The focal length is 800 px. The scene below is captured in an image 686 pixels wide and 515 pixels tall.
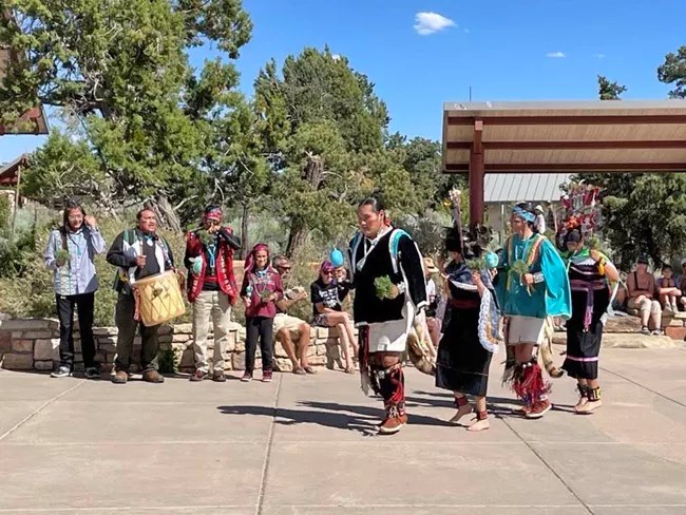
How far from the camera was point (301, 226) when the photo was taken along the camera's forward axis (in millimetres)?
21438

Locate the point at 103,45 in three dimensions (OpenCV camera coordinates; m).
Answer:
(-5.47, -4.84, 18.28)

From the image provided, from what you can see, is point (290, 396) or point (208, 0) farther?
point (208, 0)

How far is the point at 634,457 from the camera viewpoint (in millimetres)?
5508

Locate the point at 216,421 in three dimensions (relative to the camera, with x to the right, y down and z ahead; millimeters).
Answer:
(-1012, 1317, 6414)

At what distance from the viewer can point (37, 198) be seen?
1856cm

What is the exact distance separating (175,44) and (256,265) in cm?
1386

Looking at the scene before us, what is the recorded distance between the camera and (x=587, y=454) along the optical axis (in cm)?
557

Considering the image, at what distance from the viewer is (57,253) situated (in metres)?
8.16

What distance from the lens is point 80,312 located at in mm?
8391

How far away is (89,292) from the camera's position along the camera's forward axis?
836 cm

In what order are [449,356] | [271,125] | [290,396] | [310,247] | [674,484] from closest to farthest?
[674,484] < [449,356] < [290,396] < [310,247] < [271,125]

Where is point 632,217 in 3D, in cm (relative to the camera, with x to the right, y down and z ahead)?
(716, -98, 1977)

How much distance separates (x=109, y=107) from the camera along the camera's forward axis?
63.6 ft

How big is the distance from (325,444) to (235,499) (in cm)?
138

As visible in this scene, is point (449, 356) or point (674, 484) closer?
point (674, 484)

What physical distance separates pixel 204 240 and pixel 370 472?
3896 mm

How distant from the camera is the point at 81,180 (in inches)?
720

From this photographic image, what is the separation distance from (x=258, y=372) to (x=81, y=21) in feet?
41.1

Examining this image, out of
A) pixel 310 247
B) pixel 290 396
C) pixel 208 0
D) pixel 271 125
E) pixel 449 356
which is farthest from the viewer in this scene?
pixel 208 0

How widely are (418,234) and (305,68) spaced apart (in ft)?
74.6

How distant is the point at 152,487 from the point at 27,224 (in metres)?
14.1
